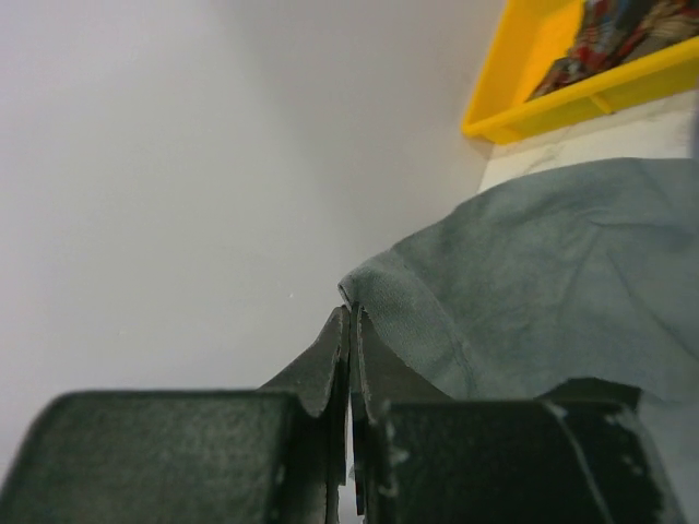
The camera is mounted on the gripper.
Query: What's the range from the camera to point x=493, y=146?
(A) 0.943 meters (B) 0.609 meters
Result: B
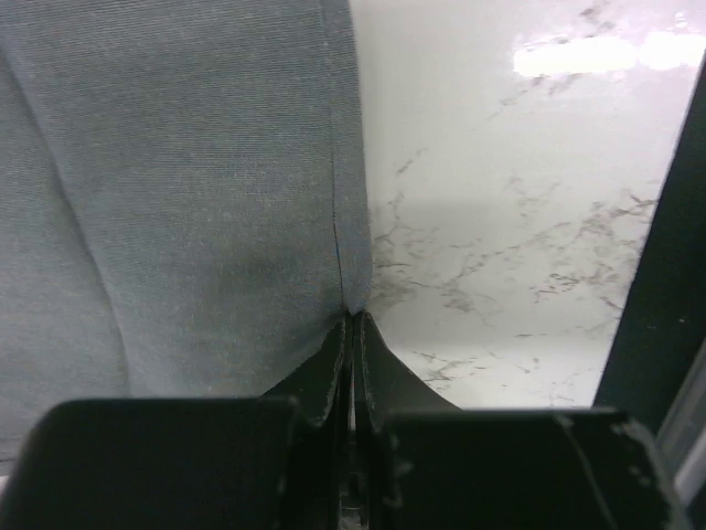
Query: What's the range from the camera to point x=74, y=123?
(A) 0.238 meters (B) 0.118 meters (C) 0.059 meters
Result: B
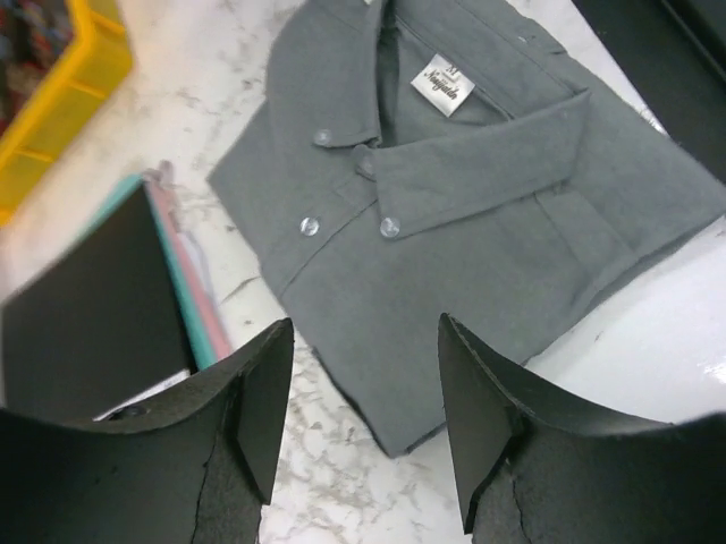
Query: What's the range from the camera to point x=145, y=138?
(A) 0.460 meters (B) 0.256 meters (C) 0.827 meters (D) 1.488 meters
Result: A
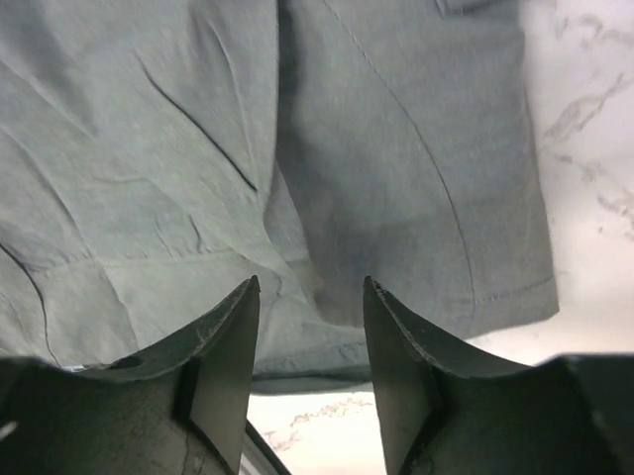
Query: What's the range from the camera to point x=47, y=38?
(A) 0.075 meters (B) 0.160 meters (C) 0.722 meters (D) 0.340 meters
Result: B
